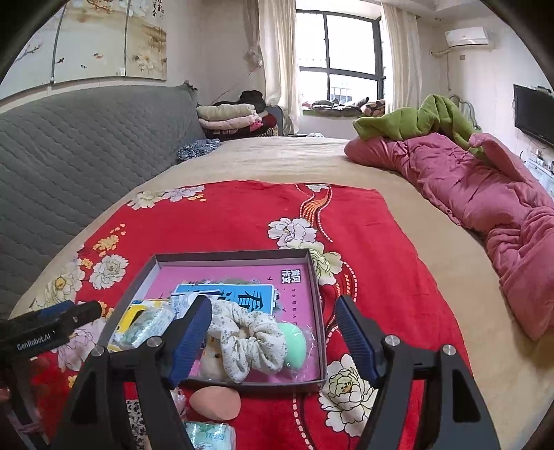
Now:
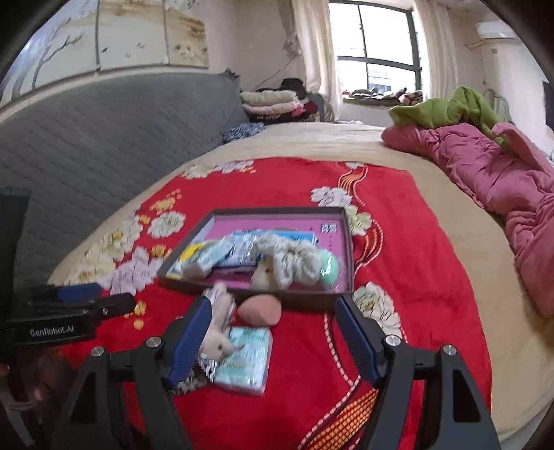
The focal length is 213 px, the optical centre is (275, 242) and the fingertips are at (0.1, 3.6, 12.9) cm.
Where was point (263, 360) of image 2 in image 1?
out of view
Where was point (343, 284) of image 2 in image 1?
[313, 367]
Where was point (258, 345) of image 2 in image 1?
[219, 445]
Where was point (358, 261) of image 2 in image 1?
[330, 323]
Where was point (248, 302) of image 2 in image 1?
[200, 394]
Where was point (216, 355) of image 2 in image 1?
out of view
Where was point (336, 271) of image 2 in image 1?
[303, 351]
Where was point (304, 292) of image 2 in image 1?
[264, 384]
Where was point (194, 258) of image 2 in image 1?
[133, 330]
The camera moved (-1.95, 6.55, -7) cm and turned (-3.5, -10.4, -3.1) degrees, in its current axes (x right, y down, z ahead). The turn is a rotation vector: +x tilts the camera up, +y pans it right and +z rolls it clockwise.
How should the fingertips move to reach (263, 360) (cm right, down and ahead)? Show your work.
Match in image 1: out of view, so can't triangulate
Depth by eye ≈ 20.1 cm
Right of the camera ≈ -1.3 cm
Down from the camera ≈ 12.5 cm
Offset = (right, down, depth) − fingertips = (-1.3, 12.5, 20.1) − (0.1, 3.6, 12.9) = (-1.4, 8.9, 7.2) cm
Would the fingertips close on that exact spot? no
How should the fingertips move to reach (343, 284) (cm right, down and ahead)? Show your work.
Match in image 1: (313, 367)
Lens distortion: too large to triangulate
Depth by eye ≈ 27.9 cm
Right of the camera ≈ 9.5 cm
Down from the camera ≈ 5.8 cm
Offset = (right, down, depth) − fingertips = (9.5, 5.8, 27.9) − (0.1, 3.6, 12.9) = (9.4, 2.2, 15.0) cm
Would the fingertips close on that exact spot? no
